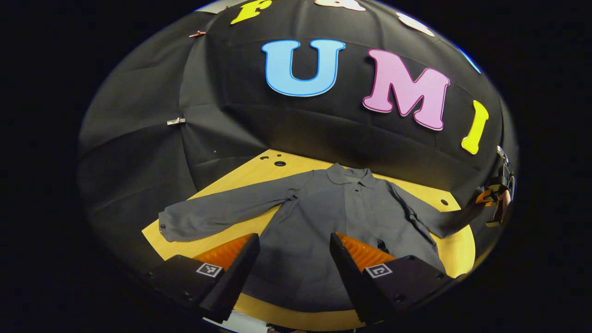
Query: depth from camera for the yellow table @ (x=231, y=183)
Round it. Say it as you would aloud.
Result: Twenty inches.
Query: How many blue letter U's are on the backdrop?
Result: There is one blue letter U.
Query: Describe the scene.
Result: A dark long-sleeved garment with a collar is spread out on a yellowish table, with the gripper's two jaws in front of it. Black fabric hangs behind, decorated with large colourful letters. Another gripper-like device is partly visible at the right.
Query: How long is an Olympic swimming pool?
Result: An Olympic swimming pool is 50 metres long.
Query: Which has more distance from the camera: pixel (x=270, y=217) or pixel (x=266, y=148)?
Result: Pixel (x=266, y=148).
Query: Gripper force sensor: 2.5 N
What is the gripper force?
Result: The gripper force is 2.5 N.
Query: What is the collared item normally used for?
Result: Wearing on the upper body.
